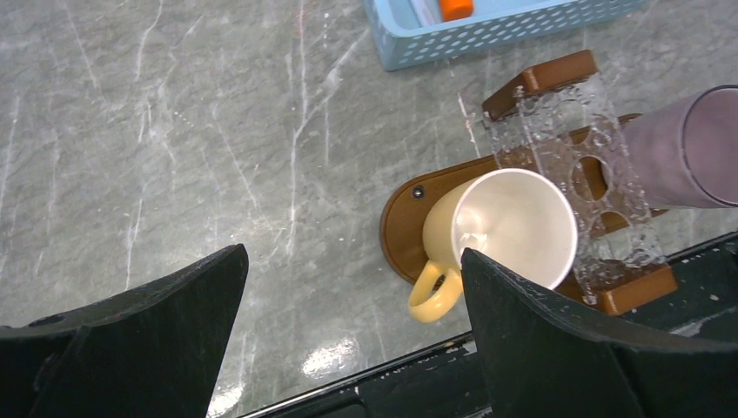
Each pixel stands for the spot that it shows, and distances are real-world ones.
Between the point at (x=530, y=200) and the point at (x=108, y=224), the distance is 13.2 inches.
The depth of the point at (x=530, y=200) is 10.0 inches.
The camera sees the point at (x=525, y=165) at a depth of 11.6 inches.
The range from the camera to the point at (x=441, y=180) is 12.9 inches.
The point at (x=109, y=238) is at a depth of 12.4 inches.
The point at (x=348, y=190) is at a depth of 13.5 inches.
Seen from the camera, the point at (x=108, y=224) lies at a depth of 12.4 inches.
